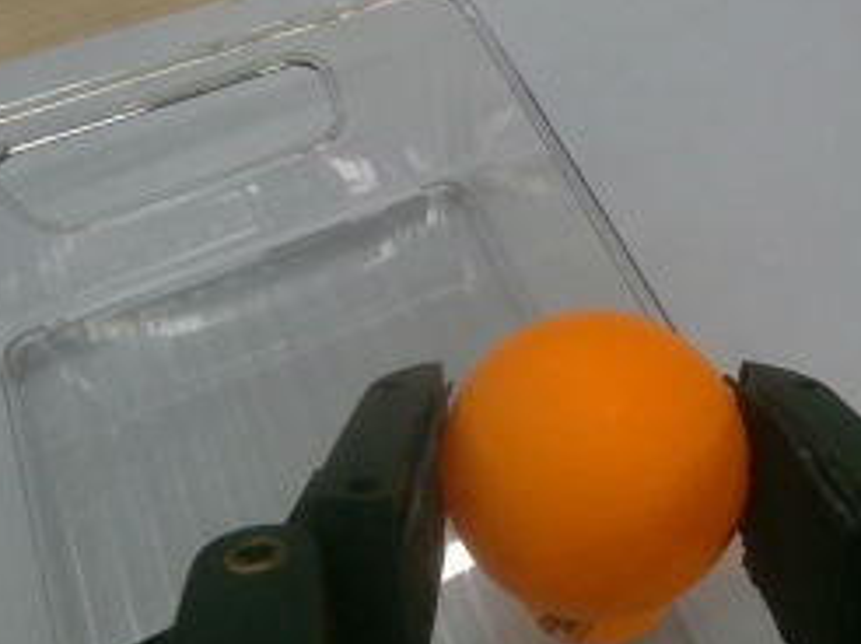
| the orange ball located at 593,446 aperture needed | 3.6 cm |
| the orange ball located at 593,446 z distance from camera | 8.4 cm |
